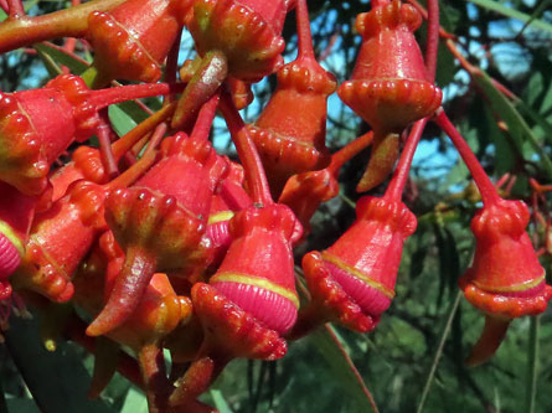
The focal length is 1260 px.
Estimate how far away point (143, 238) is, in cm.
15.9
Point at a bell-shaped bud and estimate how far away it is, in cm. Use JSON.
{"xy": [158, 223], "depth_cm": 15.9}
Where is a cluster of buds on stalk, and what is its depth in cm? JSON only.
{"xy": [81, 186], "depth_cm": 17.6}
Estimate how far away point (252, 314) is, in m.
0.16
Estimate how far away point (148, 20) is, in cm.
17.5
